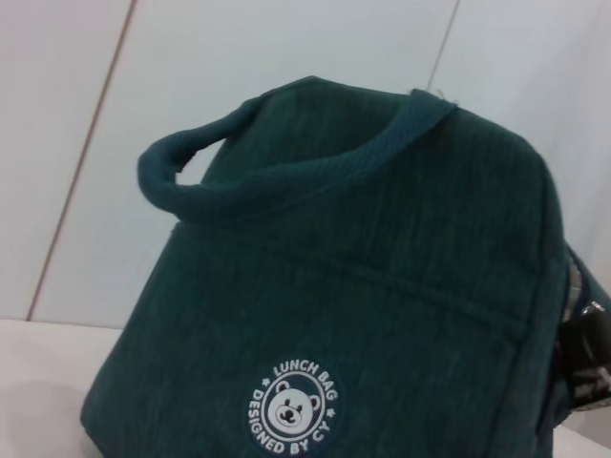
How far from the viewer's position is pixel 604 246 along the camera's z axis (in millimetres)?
1266

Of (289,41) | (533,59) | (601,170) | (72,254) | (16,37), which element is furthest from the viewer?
(601,170)

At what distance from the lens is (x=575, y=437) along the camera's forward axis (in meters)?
0.756

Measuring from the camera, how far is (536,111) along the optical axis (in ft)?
2.966

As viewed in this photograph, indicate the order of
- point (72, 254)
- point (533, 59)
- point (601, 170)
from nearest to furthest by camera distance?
1. point (72, 254)
2. point (533, 59)
3. point (601, 170)

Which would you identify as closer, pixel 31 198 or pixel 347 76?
pixel 31 198

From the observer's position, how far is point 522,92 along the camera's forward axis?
0.860 meters

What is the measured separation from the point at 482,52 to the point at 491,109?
0.280ft

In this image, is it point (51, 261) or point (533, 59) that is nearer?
point (51, 261)

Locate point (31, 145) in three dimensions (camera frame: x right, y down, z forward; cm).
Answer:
(-19.3, -6.3, 42.4)

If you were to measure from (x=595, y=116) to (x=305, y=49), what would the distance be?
71.4cm

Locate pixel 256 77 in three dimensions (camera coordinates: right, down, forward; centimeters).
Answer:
(-4.0, -14.3, 53.9)

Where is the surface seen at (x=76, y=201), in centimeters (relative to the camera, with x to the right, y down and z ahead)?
(-17.4, -2.4, 45.9)

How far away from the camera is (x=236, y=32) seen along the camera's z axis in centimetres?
51.2

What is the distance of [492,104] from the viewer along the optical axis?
816 millimetres

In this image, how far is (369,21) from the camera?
2.022 ft

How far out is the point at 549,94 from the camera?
3.006 feet

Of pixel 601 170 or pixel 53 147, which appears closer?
pixel 53 147

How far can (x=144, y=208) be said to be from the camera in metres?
0.499

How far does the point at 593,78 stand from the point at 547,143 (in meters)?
0.159

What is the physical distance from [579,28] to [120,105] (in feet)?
2.544

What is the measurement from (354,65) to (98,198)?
305mm

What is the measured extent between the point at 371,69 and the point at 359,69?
0.020m
